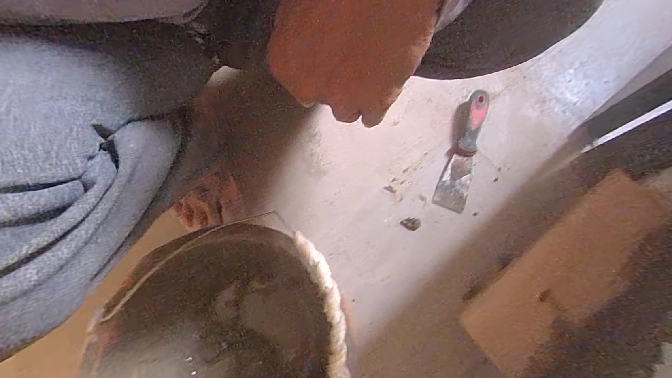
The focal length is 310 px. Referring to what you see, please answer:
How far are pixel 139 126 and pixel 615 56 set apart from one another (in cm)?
69.1

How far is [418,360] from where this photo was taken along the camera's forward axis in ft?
1.395

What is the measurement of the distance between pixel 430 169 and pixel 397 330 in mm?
249

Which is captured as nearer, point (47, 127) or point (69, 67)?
point (47, 127)

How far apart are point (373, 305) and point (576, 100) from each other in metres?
0.494

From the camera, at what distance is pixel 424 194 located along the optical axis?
500 mm

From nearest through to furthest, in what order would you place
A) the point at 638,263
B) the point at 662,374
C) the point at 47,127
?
1. the point at 47,127
2. the point at 638,263
3. the point at 662,374

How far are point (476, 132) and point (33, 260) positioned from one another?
0.521 meters

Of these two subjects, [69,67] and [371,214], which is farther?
[371,214]

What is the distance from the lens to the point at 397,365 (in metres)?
0.433

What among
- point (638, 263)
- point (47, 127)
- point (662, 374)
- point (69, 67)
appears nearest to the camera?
point (47, 127)

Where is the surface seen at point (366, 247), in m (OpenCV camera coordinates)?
(0.048, 0.091, 0.486)

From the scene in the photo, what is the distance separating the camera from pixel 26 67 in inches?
6.37

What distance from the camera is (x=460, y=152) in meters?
0.504

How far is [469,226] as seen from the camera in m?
0.487

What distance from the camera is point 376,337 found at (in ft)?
1.464

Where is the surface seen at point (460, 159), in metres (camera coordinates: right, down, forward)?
(0.199, -0.047, 0.501)

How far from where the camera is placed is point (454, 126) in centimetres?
51.4

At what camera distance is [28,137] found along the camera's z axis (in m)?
0.141

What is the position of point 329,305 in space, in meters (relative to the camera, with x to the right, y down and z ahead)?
(-0.006, 0.103, 0.278)

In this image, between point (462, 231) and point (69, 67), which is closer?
point (69, 67)

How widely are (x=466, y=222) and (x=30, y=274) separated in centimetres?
48.7

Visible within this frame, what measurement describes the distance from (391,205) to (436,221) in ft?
0.240
